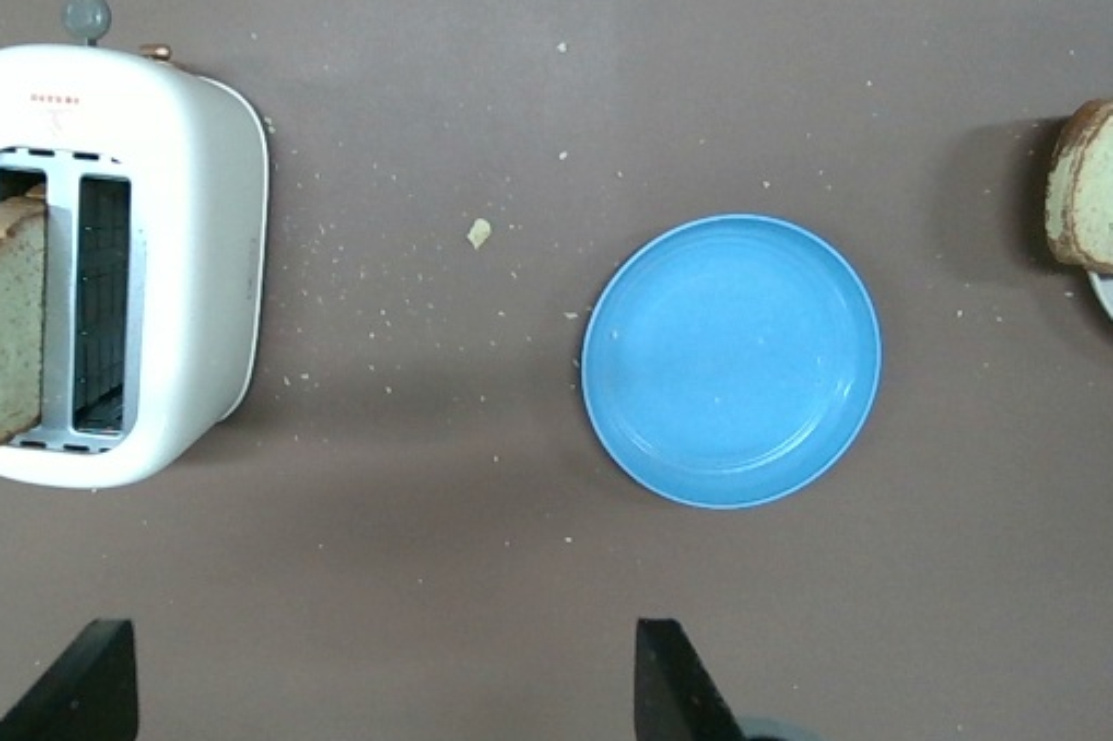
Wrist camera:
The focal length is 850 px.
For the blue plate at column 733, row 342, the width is 7.7in.
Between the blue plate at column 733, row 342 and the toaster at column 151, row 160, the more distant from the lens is the blue plate.
